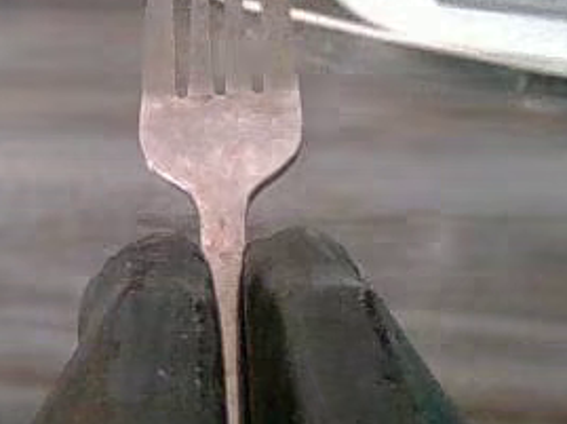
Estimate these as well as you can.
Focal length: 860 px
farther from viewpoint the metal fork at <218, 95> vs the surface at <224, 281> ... The metal fork at <218, 95>.
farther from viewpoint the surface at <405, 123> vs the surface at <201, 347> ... The surface at <405, 123>.
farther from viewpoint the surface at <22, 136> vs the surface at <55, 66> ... The surface at <55, 66>.
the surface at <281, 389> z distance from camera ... 7cm.
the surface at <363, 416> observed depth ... 6cm.
